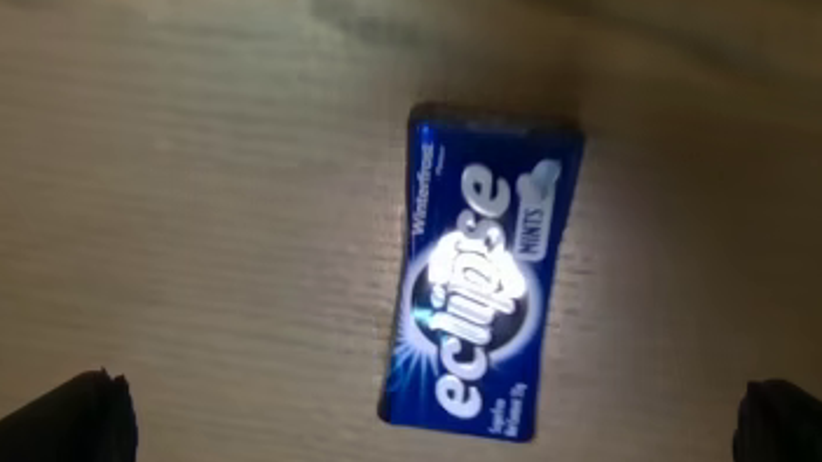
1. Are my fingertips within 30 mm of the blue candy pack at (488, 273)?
No.
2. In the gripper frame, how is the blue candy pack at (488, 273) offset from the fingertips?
Right 8 mm, down 32 mm, forward 63 mm.
